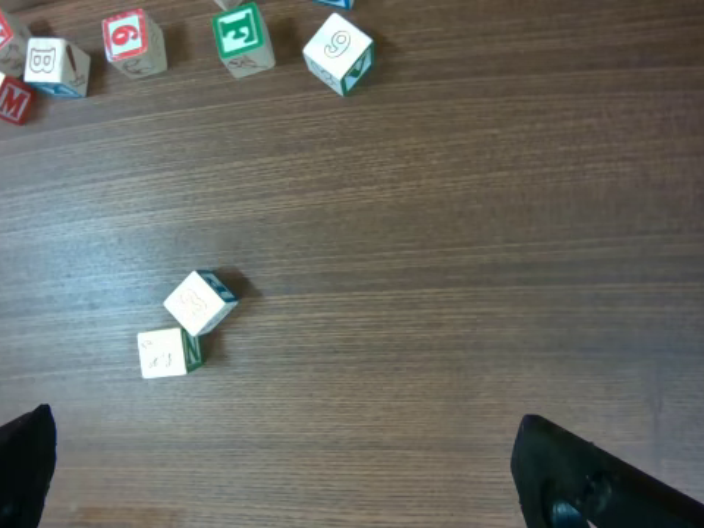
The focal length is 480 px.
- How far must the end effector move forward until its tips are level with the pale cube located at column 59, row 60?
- about 27.2 centimetres
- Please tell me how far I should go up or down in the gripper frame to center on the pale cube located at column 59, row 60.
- up: 6.3 centimetres
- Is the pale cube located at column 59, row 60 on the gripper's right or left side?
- left
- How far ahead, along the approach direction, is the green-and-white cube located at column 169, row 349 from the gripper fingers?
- about 17.5 centimetres
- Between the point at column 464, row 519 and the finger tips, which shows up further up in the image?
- the finger tips
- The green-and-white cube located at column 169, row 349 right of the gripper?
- no
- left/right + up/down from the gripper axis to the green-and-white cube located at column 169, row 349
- left: 7.3 centimetres, then down: 10.1 centimetres
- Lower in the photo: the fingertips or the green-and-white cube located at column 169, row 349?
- the fingertips
